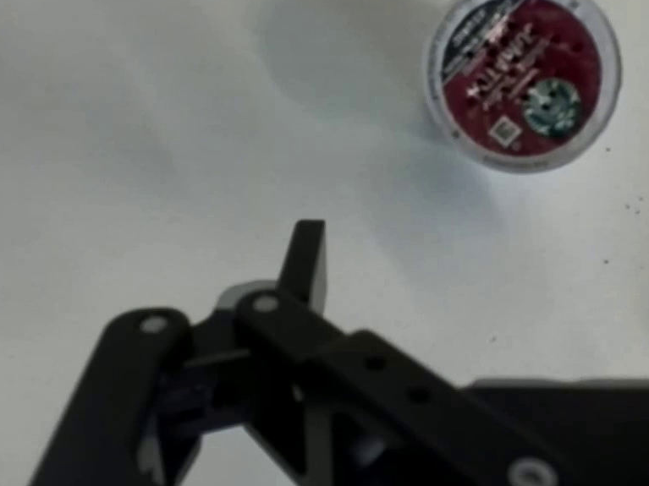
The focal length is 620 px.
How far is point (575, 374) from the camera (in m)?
0.201
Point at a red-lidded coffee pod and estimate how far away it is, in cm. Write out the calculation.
Location: (522, 62)
Edges: (441, 23), (607, 122)
Size in the image = sqrt((607 - 441)^2 + (122 - 23)^2) = 193 px
Physical size: about 4.9 cm
Distance = focal length * physical size / size in the image = 620 * 4.9 / 193 = 15.7 cm
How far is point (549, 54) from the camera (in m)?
0.158
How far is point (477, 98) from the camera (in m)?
0.159
